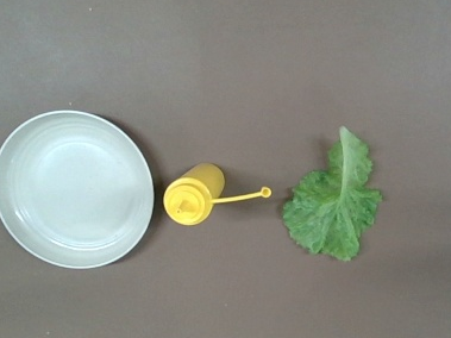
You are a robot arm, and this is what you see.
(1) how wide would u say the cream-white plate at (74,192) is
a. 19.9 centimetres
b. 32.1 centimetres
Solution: a. 19.9 centimetres
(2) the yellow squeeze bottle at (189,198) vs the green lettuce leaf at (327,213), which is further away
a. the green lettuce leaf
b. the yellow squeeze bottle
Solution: a. the green lettuce leaf
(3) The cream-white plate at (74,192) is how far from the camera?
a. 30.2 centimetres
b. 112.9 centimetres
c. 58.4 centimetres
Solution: c. 58.4 centimetres
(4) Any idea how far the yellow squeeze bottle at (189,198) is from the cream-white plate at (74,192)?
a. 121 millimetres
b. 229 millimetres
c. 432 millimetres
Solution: b. 229 millimetres
